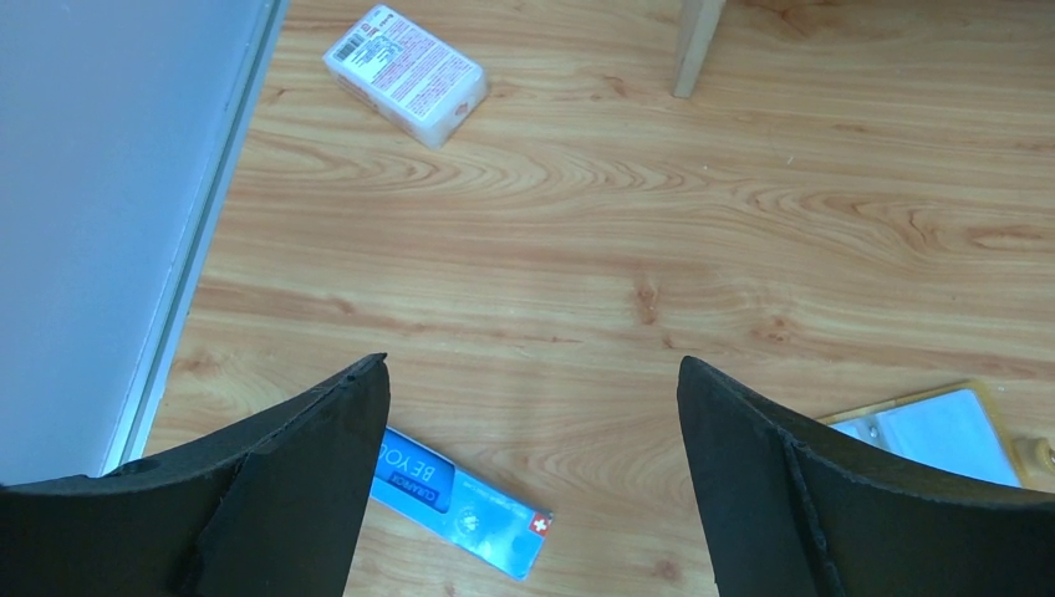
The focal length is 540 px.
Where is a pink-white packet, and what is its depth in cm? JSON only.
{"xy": [403, 74], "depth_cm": 40.1}
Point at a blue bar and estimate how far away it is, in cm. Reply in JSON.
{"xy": [462, 504], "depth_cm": 30.6}
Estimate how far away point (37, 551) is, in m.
0.047
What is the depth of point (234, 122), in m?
0.480
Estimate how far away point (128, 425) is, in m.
0.405
